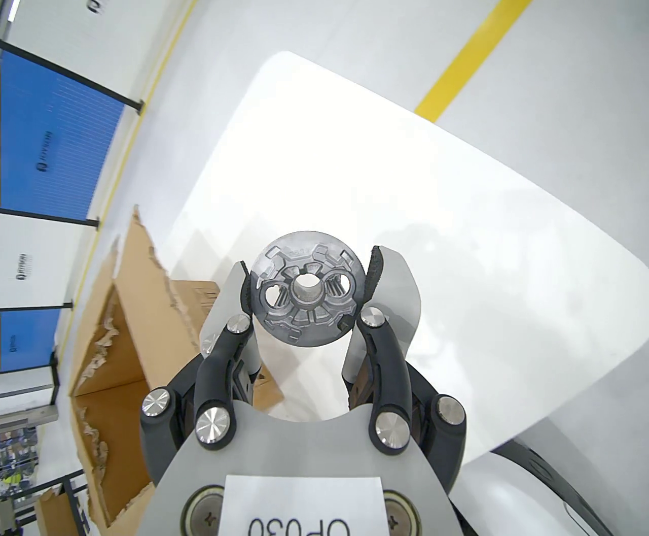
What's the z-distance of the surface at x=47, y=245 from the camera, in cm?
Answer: ~250.0 cm
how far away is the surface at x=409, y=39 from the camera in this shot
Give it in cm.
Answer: ~92.8 cm
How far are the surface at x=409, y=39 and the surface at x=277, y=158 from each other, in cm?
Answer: ~103.6 cm
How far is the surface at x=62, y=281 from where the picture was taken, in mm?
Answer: ~2878 mm
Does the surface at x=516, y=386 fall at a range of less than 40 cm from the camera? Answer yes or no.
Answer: Yes
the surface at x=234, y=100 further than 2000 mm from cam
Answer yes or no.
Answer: No
